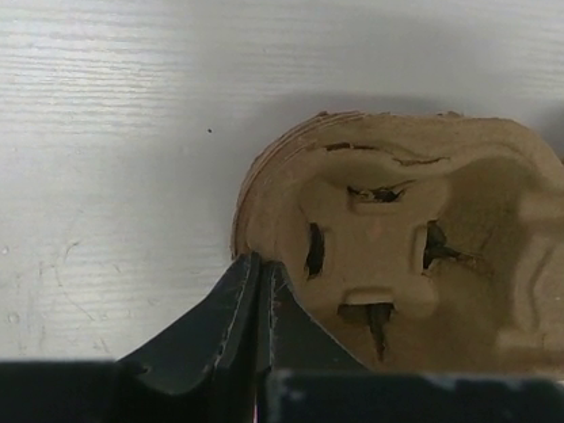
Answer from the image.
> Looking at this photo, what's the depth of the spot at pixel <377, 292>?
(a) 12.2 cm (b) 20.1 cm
b
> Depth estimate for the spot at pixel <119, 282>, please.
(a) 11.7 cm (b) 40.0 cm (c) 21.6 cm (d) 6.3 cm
c
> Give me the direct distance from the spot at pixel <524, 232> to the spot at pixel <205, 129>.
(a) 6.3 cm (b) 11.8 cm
b
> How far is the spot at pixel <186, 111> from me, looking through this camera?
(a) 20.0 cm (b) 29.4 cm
a
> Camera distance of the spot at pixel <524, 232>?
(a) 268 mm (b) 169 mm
b
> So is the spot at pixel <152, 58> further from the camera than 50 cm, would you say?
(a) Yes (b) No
b
